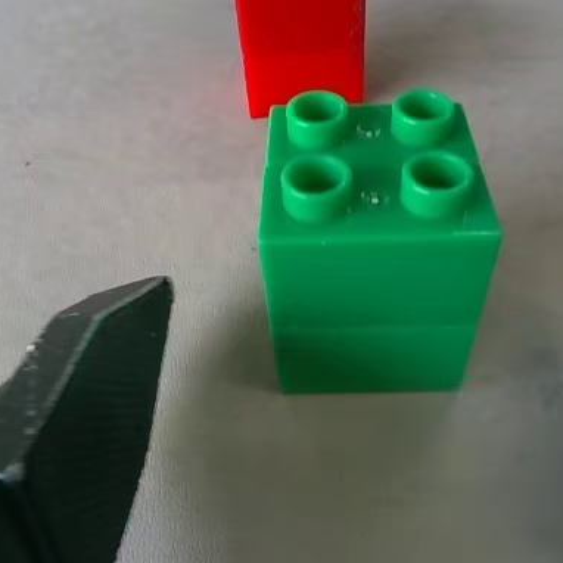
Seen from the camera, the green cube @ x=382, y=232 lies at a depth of 8 centimeters.
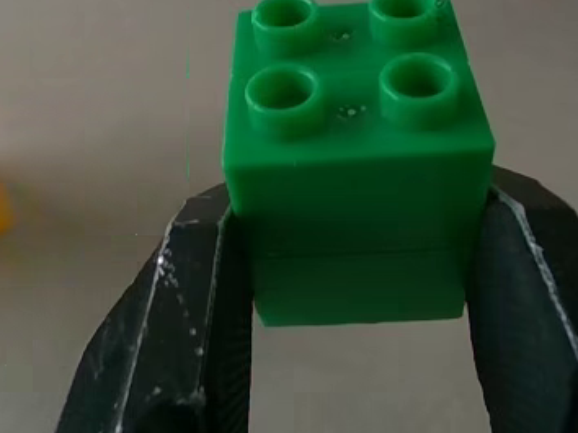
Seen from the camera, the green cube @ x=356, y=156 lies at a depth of 8 centimeters.
